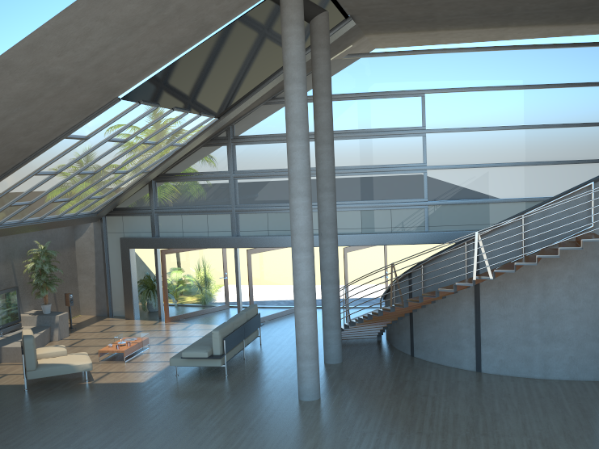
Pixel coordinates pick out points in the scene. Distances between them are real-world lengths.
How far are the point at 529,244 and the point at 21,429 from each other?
9000 millimetres

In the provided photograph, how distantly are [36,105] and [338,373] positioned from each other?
7093 mm

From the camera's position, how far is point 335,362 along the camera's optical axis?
14.4 metres

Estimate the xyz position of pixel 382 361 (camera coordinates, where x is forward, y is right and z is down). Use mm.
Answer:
(14350, 1683, 2770)

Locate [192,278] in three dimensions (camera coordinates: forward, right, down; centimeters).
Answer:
(2000, -294, 149)

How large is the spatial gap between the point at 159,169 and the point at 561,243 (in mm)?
10633

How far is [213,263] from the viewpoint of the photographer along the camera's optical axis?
20.5 meters

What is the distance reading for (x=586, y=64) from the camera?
17215mm

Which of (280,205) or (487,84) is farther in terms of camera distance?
(280,205)

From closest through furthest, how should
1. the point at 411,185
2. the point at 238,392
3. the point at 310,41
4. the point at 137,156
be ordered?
the point at 238,392 < the point at 310,41 < the point at 137,156 < the point at 411,185

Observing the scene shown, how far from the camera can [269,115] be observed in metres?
18.4

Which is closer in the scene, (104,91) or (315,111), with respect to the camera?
(104,91)

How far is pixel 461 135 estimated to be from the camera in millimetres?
17514

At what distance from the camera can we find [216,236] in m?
19.1

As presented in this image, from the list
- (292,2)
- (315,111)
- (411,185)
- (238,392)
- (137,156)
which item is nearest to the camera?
(292,2)

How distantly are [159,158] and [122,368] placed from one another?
18.0ft

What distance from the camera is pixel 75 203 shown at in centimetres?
1757

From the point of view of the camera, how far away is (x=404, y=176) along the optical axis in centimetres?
1778

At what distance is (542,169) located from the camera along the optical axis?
17436mm

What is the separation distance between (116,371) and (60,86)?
6415mm

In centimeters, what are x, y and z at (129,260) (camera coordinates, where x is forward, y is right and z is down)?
(1990, -464, 99)

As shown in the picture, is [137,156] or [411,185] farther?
[411,185]

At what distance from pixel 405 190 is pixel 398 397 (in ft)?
23.0
